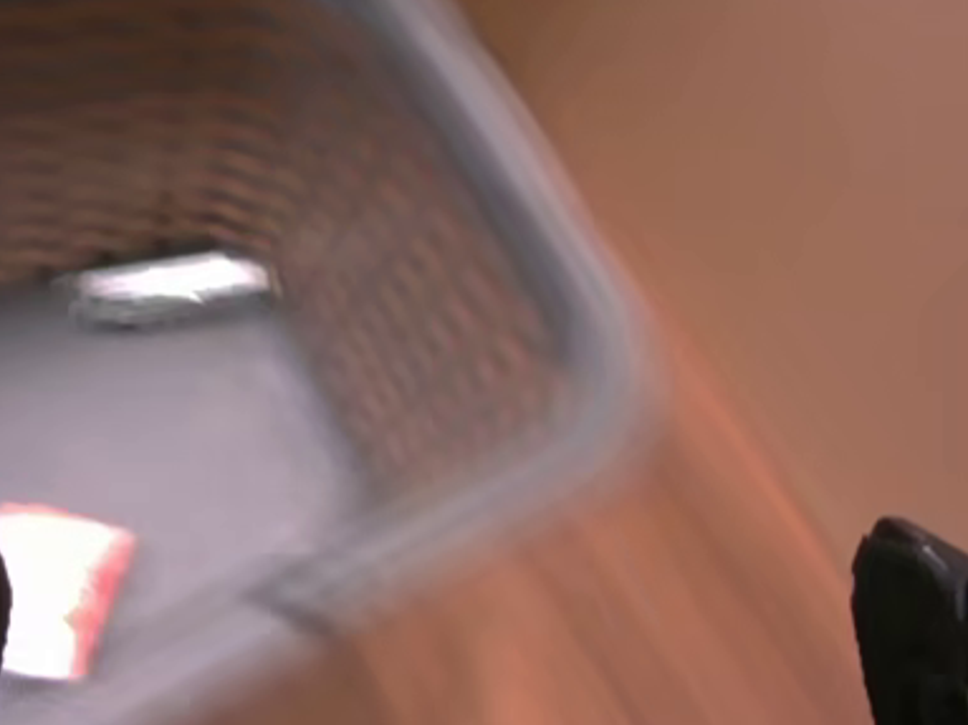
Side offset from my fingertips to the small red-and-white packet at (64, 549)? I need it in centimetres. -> For the fingers to line up with the small red-and-white packet at (64, 549), the hand should shift 19.3cm to the left.
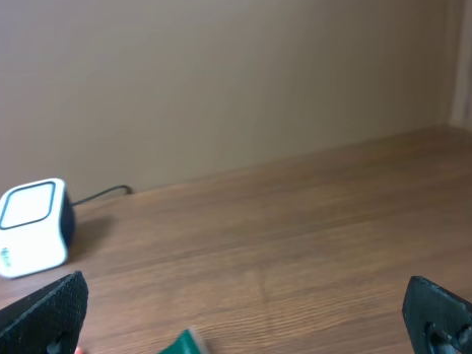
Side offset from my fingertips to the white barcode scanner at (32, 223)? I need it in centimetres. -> For the fingers to line up with the white barcode scanner at (32, 223), the hand should shift 28.4cm to the left.
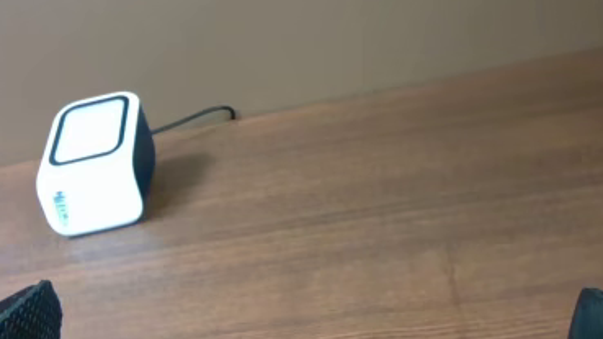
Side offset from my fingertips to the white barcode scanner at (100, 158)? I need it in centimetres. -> For the fingers to line up with the white barcode scanner at (100, 158), the hand should shift 19.2cm to the left.
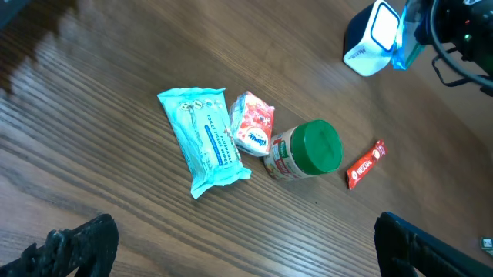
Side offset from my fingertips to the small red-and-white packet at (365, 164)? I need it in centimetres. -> For the fingers to line up with the small red-and-white packet at (365, 164), the hand should shift 21.5cm to the right.
